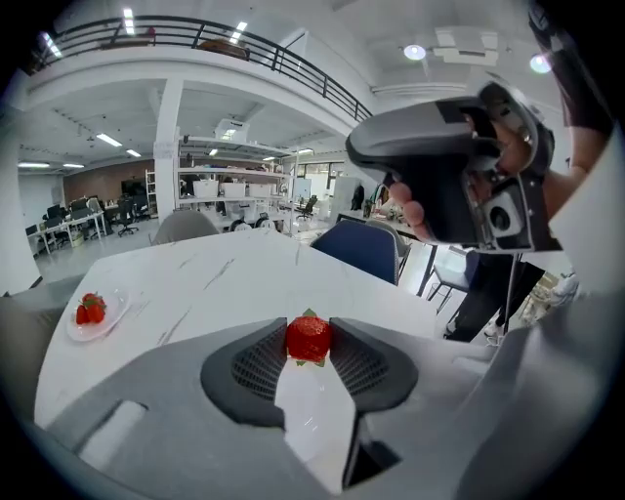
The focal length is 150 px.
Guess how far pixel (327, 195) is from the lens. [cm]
576.2 cm.
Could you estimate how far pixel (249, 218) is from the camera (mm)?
2312 mm.
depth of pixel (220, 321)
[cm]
19.8 cm.
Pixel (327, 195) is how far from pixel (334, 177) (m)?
0.784 m.
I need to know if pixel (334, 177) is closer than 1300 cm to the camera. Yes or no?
Yes.
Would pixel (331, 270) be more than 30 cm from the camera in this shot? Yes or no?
Yes.
